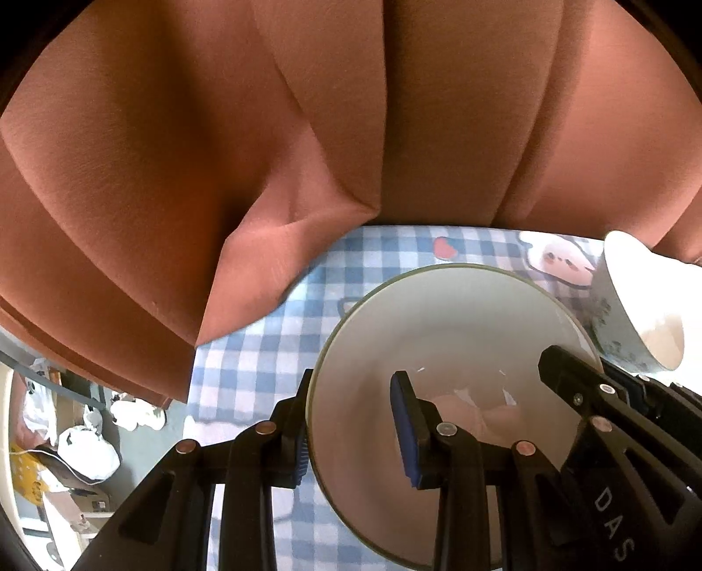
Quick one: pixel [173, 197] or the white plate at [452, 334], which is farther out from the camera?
Pixel [173, 197].
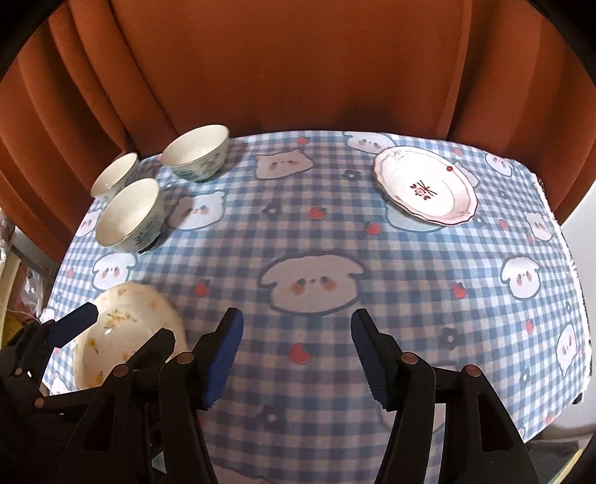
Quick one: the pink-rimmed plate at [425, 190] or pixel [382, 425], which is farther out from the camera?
The pink-rimmed plate at [425, 190].
